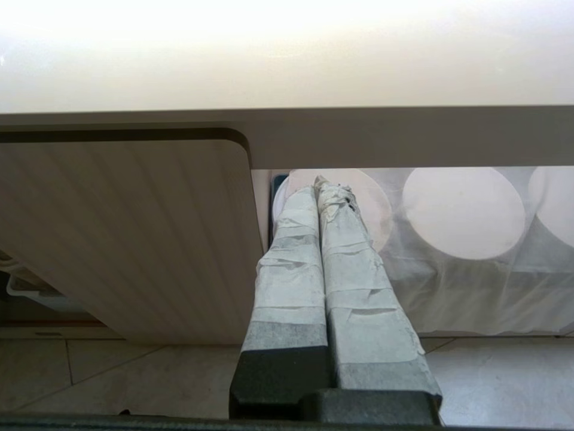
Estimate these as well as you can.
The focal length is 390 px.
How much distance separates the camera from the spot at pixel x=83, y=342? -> 1118mm
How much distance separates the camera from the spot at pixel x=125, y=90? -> 356mm
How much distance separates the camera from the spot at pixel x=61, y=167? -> 409mm
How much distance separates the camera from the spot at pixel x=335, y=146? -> 393mm
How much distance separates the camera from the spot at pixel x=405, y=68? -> 366mm
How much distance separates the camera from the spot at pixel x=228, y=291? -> 729mm
